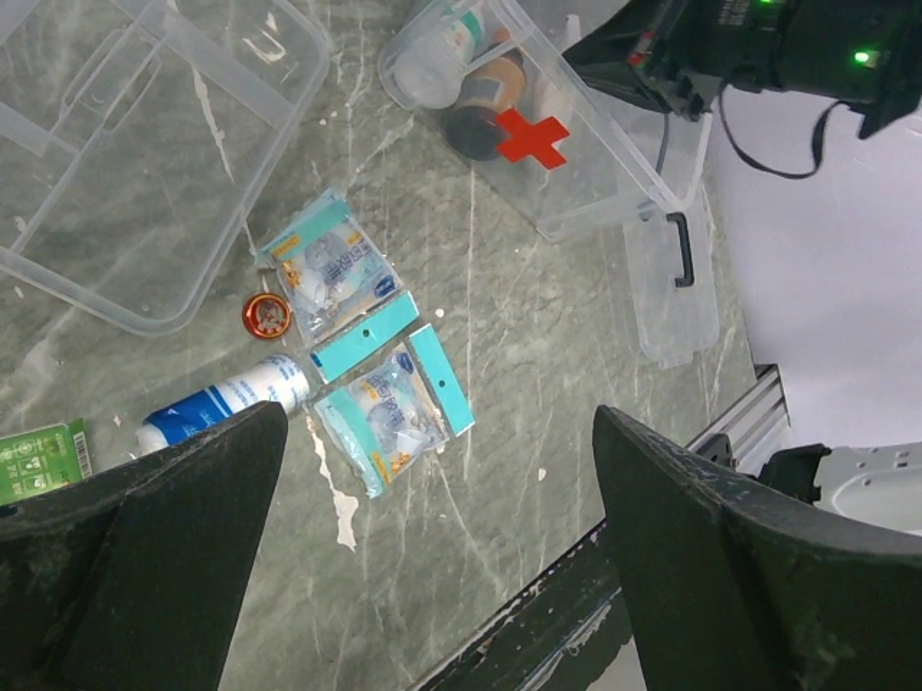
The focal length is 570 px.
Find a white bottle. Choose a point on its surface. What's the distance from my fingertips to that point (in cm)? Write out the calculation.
Where the fingertips would meet: pixel (464, 420), depth ≈ 14.9 cm
White bottle: pixel (277, 380), depth ≈ 28.9 cm
Ahead = object depth − fingertip depth = 28.9 − 14.9 = 14.0 cm
Right of the fingertips ≈ -9.5 cm
Down from the fingertips ≈ -0.3 cm
Straight-line distance = √(ahead² + right² + down²) = √(14.0² + (-9.5)² + (-0.3)²) = 16.9 cm
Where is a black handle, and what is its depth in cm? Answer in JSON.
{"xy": [686, 279], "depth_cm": 58.9}
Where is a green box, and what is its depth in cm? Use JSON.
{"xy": [46, 459], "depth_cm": 23.2}
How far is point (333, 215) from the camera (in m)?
0.334
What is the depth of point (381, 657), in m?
0.350
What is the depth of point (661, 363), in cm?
58.2
